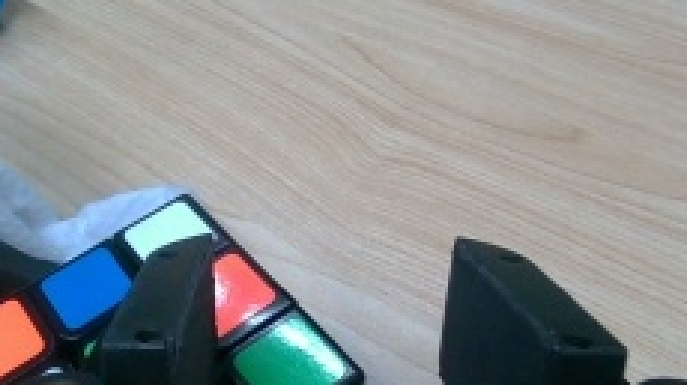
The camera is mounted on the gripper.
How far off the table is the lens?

15.0 cm

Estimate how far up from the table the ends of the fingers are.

5.7 cm

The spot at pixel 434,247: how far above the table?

0.0 cm

